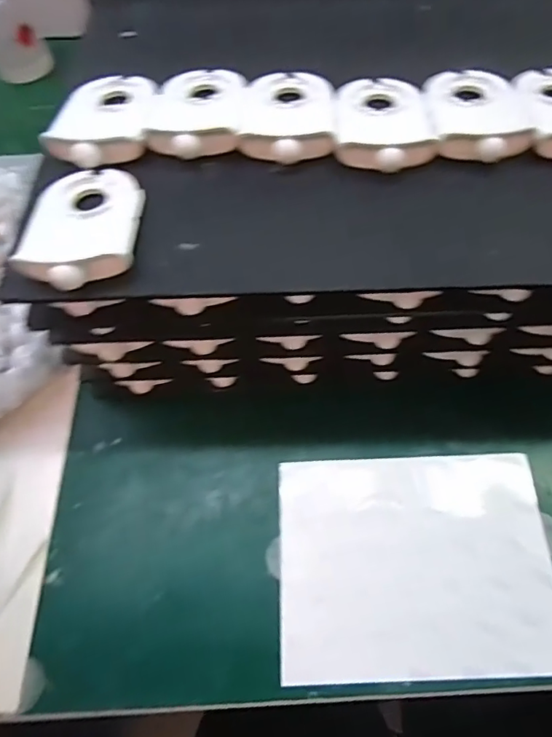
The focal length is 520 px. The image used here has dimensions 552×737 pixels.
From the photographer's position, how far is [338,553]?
33.7 cm

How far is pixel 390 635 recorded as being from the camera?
31.4cm

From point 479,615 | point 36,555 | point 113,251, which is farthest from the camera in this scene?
point 36,555

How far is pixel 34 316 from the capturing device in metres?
0.317

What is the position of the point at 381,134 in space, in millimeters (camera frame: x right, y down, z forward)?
(63, -139, 309)

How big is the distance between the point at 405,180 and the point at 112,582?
307 mm

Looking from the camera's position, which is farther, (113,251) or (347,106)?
(347,106)

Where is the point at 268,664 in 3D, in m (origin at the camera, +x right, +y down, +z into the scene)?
(-0.004, 0.176, 0.310)

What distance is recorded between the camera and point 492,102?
322 mm

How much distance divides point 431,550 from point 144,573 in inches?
7.26

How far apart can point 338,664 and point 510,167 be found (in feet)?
1.039

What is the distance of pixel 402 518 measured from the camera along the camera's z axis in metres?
0.337

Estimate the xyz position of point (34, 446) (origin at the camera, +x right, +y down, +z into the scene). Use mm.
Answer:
(-179, 58, 403)

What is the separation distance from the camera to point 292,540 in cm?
34.2

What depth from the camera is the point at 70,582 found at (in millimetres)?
345

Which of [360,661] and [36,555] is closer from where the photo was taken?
[360,661]

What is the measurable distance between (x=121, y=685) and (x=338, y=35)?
52.3 centimetres

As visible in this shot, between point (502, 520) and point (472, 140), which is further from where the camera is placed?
point (502, 520)

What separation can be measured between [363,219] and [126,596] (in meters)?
0.273

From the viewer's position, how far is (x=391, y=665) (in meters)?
0.306

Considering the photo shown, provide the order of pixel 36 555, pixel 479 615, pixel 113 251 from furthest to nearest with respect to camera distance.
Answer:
1. pixel 36 555
2. pixel 479 615
3. pixel 113 251

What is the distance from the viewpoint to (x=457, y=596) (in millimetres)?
315

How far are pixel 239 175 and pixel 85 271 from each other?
0.108 metres
